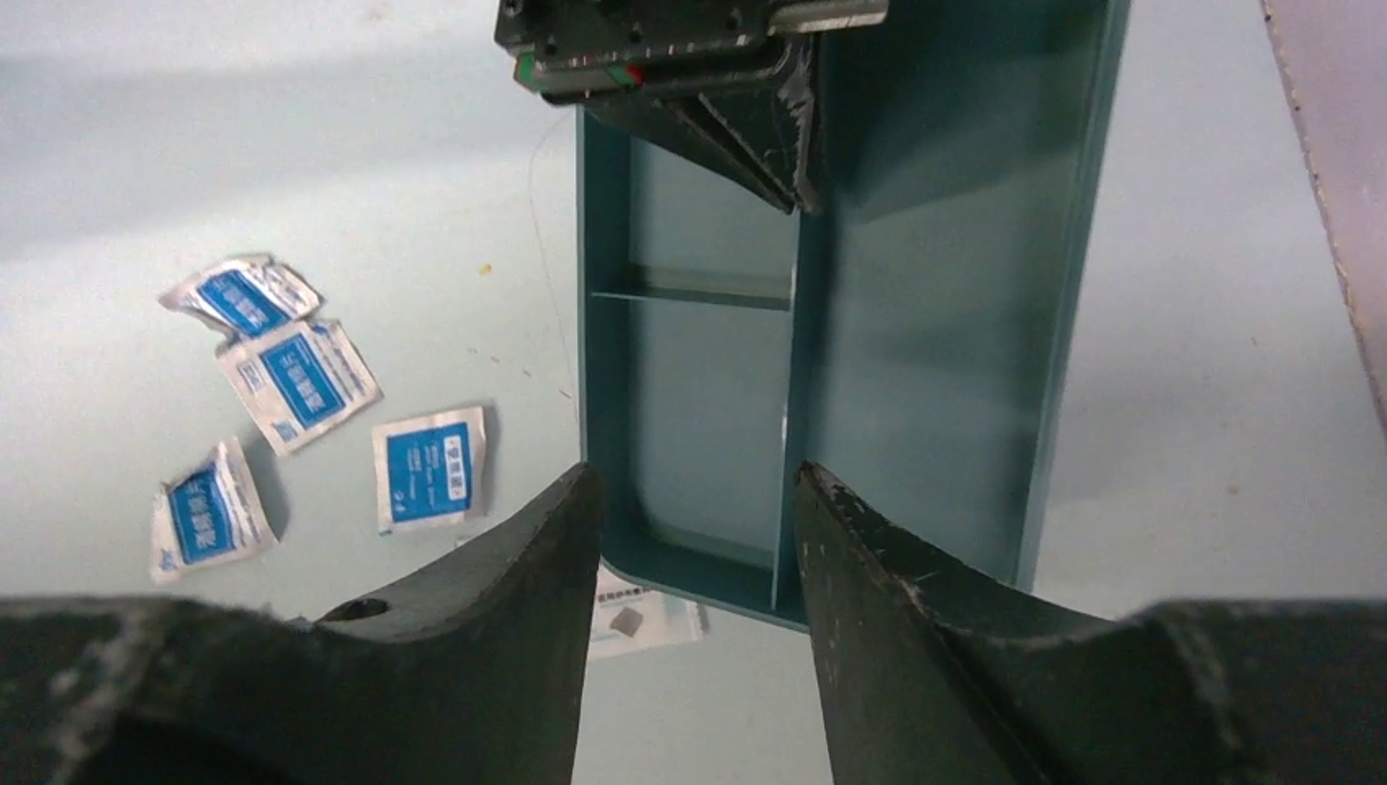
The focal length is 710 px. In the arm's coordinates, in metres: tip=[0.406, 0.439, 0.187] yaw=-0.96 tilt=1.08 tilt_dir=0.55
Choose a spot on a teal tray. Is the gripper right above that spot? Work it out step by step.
Teal tray: at (839, 339)
Going straight down, the gripper lands at: (661, 502)
Offset right in the image ≈ 0.056 m
Offset up in the image ≈ 0.051 m
Image right, in the arm's axes = (cos(yaw), sin(yaw)) = (cos(-0.96), sin(-0.96)) = (0.574, -0.819)
Image up, in the arm's axes = (-sin(yaw), cos(yaw)) = (0.819, 0.574)
Move = offset right × image right + offset up × image up = 0.056 × (0.574, -0.819) + 0.051 × (0.819, 0.574) = (0.074, -0.017) m
Target = tip + move = (0.406, 0.439) + (0.074, -0.017) = (0.480, 0.422) m
Length of the move = √(0.074² + (-0.017)²) = 0.076 m
Lined up (within 0.02 m)? 0.076 ≥ 0.02, so no
